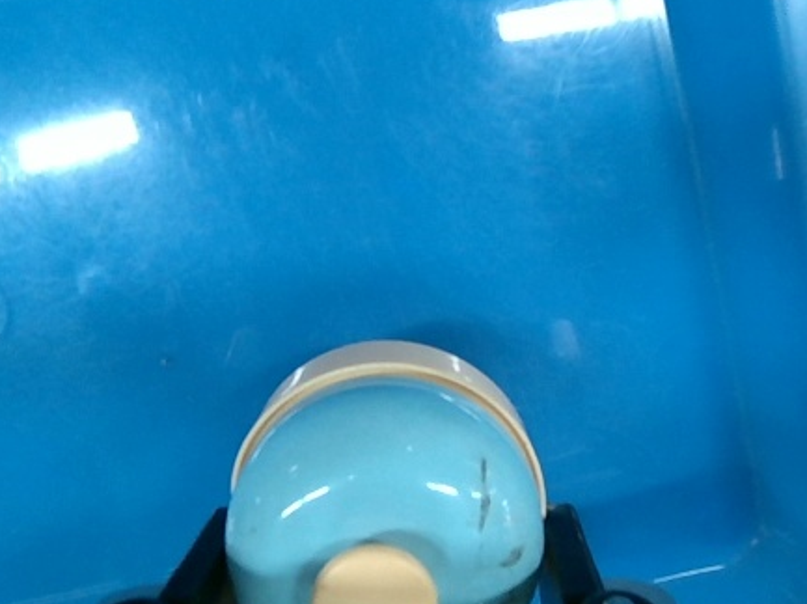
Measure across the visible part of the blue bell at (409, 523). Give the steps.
Physical span ≈ 5.4 cm
Edges: (230, 502), (543, 539)
Span in pixels = √((543 − 230)² + (539 − 502)²) = 315 px
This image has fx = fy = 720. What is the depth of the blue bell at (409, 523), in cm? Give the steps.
Distance from the camera = focal length × physical span ÷ span in pixels = 720 × 5.4 ÷ 315 = 12.3 cm
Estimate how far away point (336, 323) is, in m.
0.172
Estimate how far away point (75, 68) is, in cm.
16.2
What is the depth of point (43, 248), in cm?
16.9
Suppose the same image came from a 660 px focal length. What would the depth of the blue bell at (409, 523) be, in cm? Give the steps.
Distance from the camera = focal length × physical span ÷ span in pixels = 660 × 5.4 ÷ 315 = 11.3 cm
